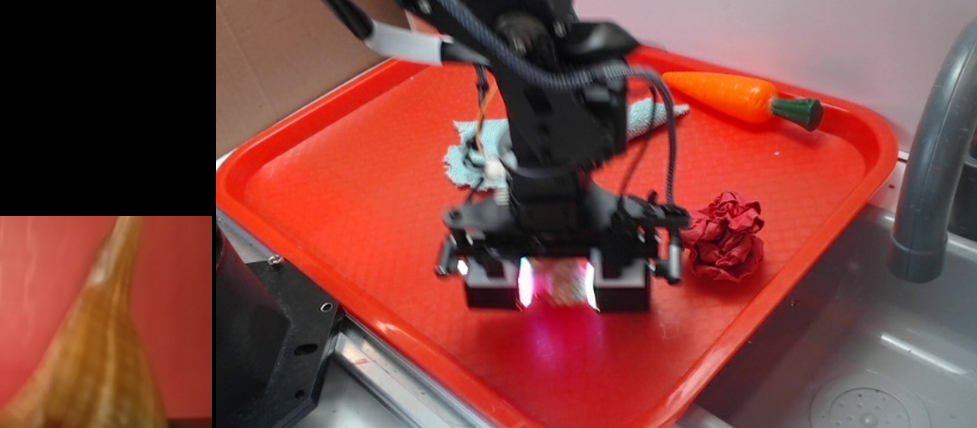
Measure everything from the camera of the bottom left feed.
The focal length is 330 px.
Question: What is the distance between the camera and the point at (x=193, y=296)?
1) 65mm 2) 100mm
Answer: 2) 100mm

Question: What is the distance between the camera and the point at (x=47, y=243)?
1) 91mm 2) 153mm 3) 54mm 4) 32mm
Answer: 1) 91mm

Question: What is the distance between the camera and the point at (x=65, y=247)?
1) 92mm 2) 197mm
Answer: 1) 92mm

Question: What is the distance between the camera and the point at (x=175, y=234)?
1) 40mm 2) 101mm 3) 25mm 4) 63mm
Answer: 2) 101mm

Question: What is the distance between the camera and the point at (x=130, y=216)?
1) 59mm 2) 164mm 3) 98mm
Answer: 3) 98mm

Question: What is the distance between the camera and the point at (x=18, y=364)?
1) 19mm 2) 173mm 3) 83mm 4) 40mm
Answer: 3) 83mm

